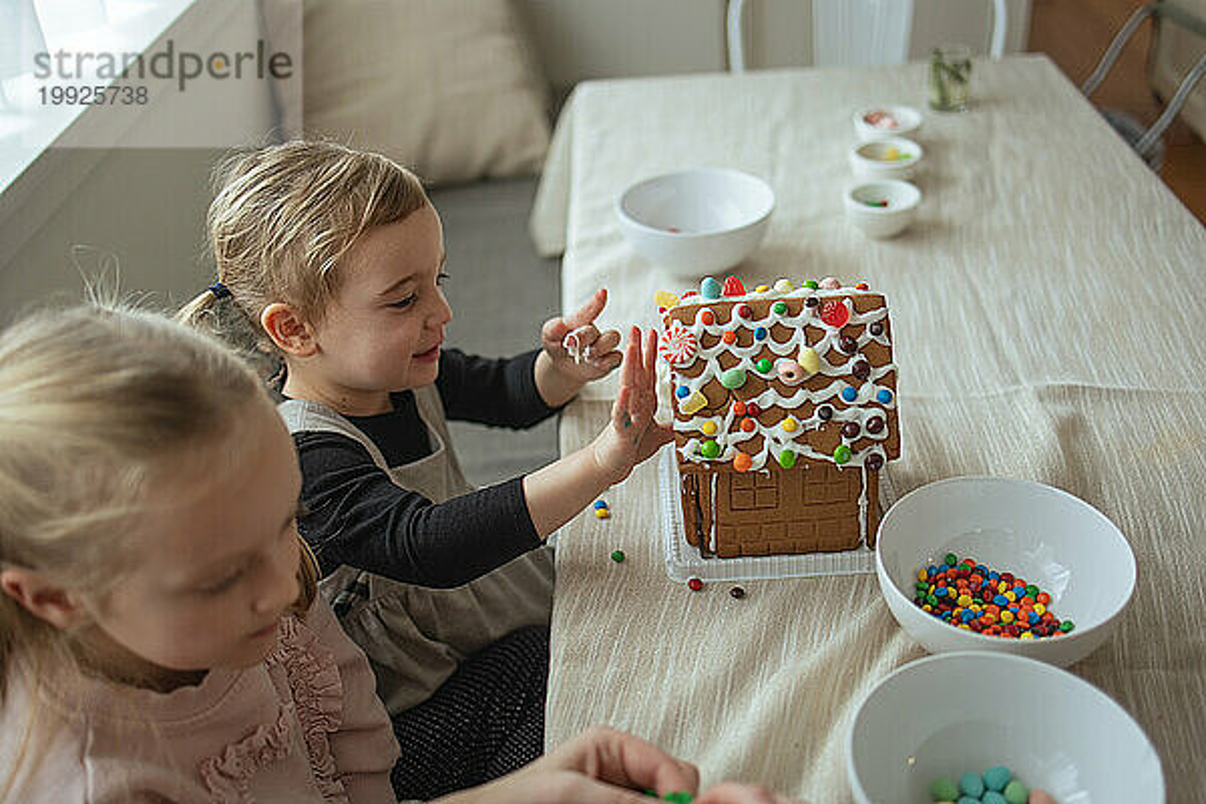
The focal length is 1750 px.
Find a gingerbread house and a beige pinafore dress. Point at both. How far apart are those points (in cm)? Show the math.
Gingerbread house: pixel (780, 415), depth ≈ 118.2 cm
Beige pinafore dress: pixel (419, 612), depth ≈ 138.1 cm
Offset across the image ≈ 30.9 cm
Depth offset = 138.1 - 118.2 = 19.9 cm
Total distance = √(offset across the image² + depth offset²) = √(30.9² + 19.9²) = 36.8 cm
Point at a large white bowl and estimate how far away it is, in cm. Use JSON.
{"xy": [1008, 547], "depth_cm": 121.8}
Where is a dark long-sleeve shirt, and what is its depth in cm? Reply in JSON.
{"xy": [407, 515], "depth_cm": 125.4}
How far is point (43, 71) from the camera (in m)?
1.828
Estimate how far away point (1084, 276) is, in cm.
156.8
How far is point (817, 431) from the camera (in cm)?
118.0
